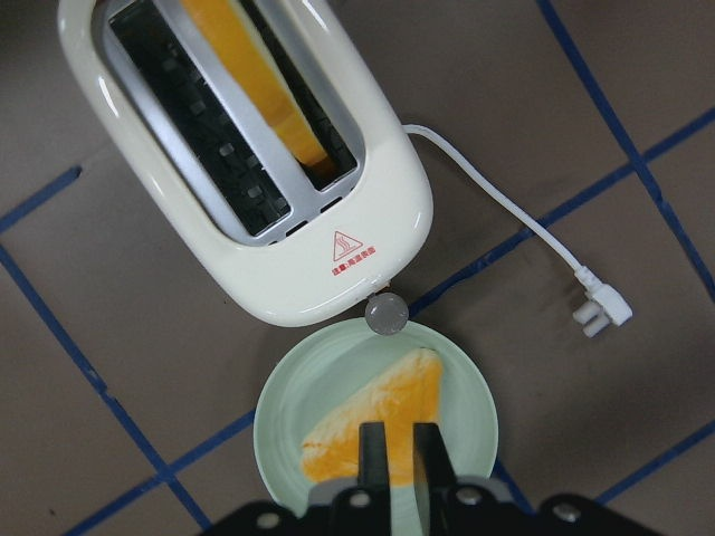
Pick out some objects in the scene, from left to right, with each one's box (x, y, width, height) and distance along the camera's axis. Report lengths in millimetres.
- white toaster: [58, 0, 374, 326]; 267 mm
- orange bread slice: [181, 0, 152, 173]; 187 mm
- light green plate: [254, 318, 243, 218]; 427 mm
- orange bread slice: [302, 348, 140, 138]; 395 mm

